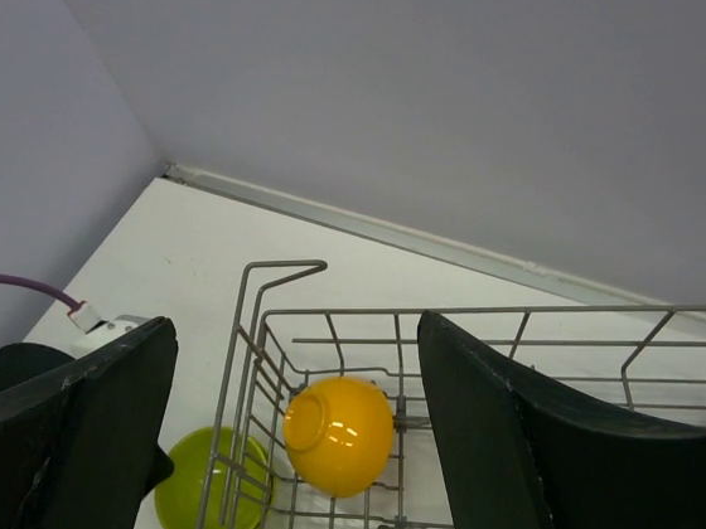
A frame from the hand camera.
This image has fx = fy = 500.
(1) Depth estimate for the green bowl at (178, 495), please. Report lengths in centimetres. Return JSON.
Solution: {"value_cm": 49.0}
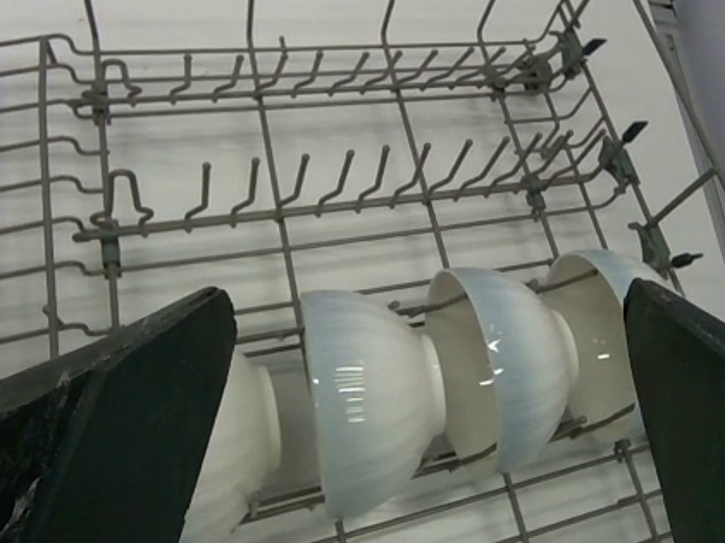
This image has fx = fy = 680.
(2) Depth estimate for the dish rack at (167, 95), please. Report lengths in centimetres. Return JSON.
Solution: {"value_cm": 50.6}
